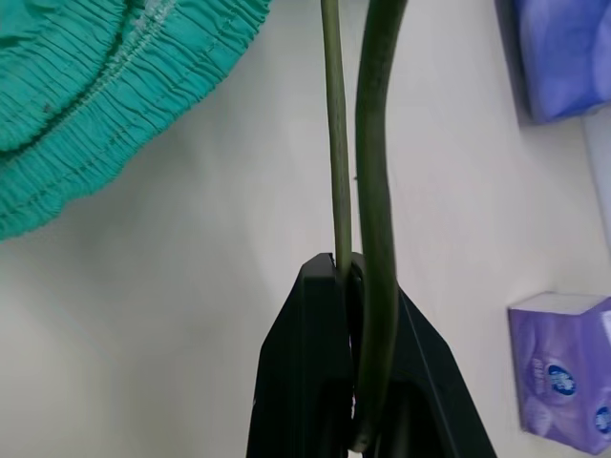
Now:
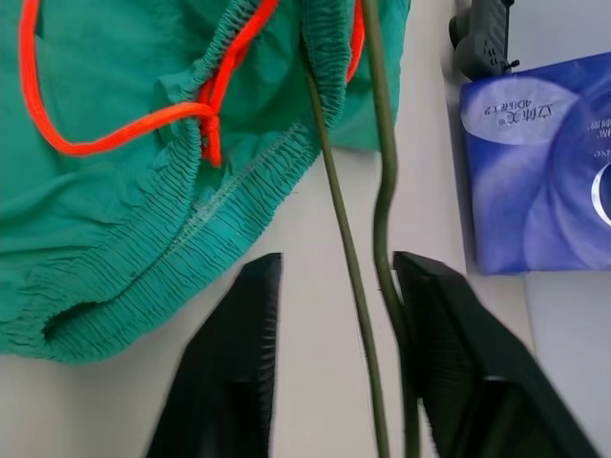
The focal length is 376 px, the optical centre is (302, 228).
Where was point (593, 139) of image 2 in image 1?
out of view
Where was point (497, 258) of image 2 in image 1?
[558, 95]
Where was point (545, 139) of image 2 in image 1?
out of view
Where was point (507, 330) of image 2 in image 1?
on the gripper
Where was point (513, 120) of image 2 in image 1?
out of view
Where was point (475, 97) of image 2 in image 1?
out of view
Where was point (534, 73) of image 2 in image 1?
out of view
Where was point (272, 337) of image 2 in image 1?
on the gripper
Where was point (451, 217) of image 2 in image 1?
[493, 56]
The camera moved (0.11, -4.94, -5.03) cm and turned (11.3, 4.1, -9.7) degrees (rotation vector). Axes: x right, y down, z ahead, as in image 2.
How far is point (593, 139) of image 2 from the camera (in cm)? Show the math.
In image 1: out of view, so can't triangulate
Depth ≈ 40.4 cm
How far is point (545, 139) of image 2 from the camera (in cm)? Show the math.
In image 1: out of view, so can't triangulate
Depth ≈ 42.1 cm
